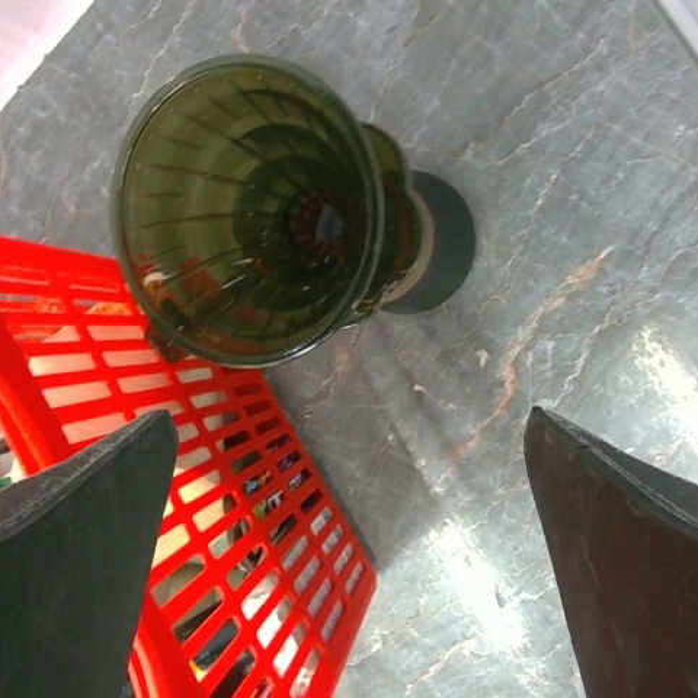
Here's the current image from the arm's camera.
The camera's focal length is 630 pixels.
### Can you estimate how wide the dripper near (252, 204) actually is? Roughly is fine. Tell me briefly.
That'd be about 120 mm.

